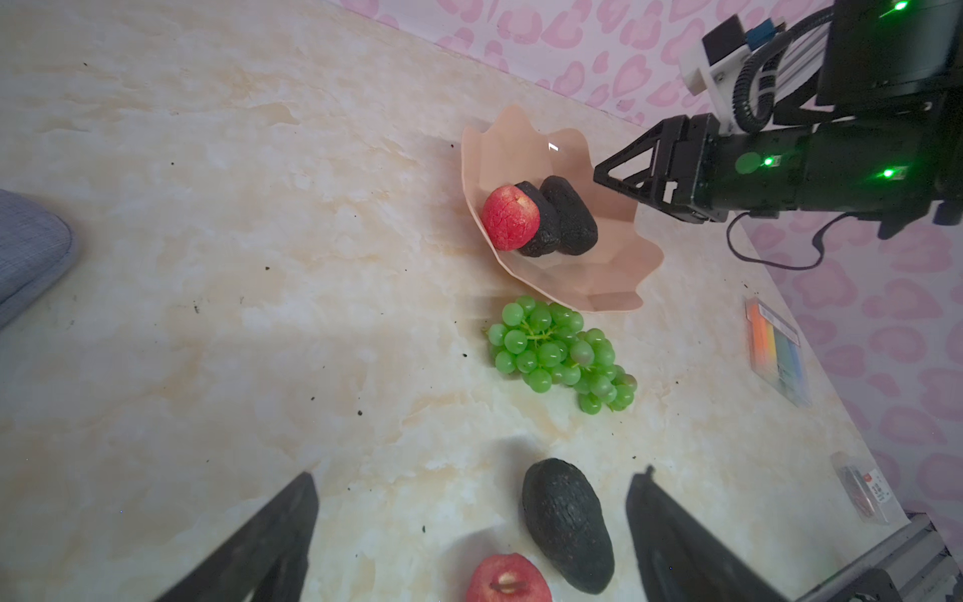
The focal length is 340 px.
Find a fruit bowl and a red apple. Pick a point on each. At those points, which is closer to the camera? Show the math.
Fruit bowl: pixel (593, 281), depth ≈ 38.3 cm
Red apple: pixel (506, 580), depth ≈ 20.7 cm
Comparison: 20.7 < 38.3
Closer: red apple
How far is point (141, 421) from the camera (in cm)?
19.7
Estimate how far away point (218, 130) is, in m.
0.297
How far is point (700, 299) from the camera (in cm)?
51.0
